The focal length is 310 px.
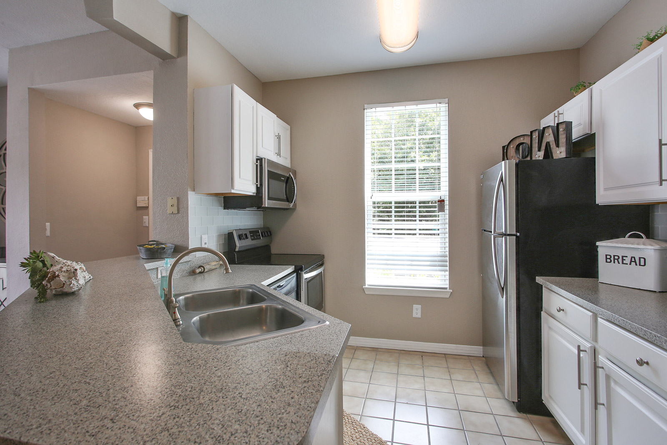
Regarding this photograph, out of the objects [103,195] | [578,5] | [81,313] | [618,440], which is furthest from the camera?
[103,195]

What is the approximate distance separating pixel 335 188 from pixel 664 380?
2.49 metres

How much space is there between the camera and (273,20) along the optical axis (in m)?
2.23

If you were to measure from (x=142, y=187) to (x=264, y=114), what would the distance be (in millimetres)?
2295

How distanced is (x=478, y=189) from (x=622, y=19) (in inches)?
56.6

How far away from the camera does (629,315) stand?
1235mm

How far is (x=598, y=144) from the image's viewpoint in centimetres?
185

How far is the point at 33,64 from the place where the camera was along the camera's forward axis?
8.25ft

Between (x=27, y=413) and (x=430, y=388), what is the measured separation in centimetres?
236

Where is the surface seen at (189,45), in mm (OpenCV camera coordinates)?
(-1010, -1238, 2156)

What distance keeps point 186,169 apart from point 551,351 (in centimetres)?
260

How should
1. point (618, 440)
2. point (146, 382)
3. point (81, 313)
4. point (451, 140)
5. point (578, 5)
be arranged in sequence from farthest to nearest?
point (451, 140) → point (578, 5) → point (618, 440) → point (81, 313) → point (146, 382)

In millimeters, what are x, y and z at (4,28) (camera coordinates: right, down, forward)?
(-2438, -1433, 2285)

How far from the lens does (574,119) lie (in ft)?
6.92

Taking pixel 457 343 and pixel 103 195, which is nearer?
pixel 457 343

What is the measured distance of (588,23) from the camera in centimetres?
227

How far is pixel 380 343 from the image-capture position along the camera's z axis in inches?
118

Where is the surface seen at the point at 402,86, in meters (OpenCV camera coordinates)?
(0.66, -1.30, 2.95)

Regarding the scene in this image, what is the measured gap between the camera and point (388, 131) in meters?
2.97

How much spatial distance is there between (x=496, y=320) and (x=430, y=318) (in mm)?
707

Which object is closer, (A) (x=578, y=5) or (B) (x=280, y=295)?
(B) (x=280, y=295)

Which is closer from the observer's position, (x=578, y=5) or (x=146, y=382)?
(x=146, y=382)

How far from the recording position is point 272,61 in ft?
9.29
